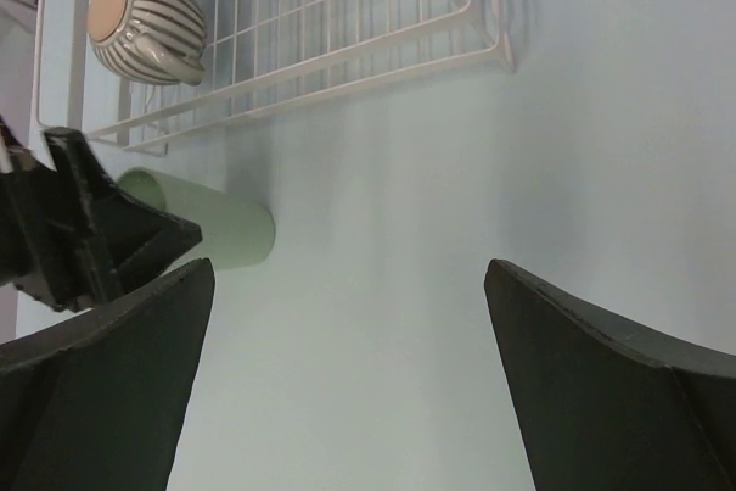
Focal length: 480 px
If I push the ribbed cup located at column 145, row 7 from its left side, will it move away from the centre or toward the centre of the photo?
Answer: toward the centre
If you swept your eyes up from the bottom edge of the picture, which of the ribbed cup located at column 145, row 7 or the pale green cup located at column 236, row 229 would you come to first?
Answer: the pale green cup
To centre the pale green cup located at column 236, row 229 by extending the frame, which side should I extend, right or left?
Answer: left
